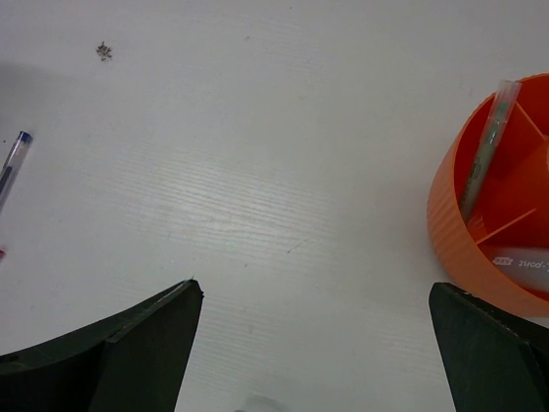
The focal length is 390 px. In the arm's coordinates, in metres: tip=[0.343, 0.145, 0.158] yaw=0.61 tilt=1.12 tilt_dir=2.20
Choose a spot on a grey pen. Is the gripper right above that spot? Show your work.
Grey pen: pixel (21, 145)
Spot straight below the gripper: (323, 314)
Gap right in the picture ~ -0.272 m
Gap up in the picture ~ 0.151 m
Picture right, in the arm's axes = (cos(yaw), sin(yaw)) = (cos(0.61), sin(0.61)) = (0.820, 0.573)
Picture up, in the arm's axes = (-sin(yaw), cos(yaw)) = (-0.573, 0.820)
Move = gap right * picture right + gap up * picture up = -0.272 * (0.820, 0.573) + 0.151 * (-0.573, 0.820) = (-0.310, -0.032) m
Goal = tip + move = (0.343, 0.145) + (-0.310, -0.032) = (0.033, 0.113) m
Length of the move = sqrt((-0.310)**2 + (-0.032)**2) = 0.312 m
Lined up (within 0.02 m)? 0.312 >= 0.02, so no
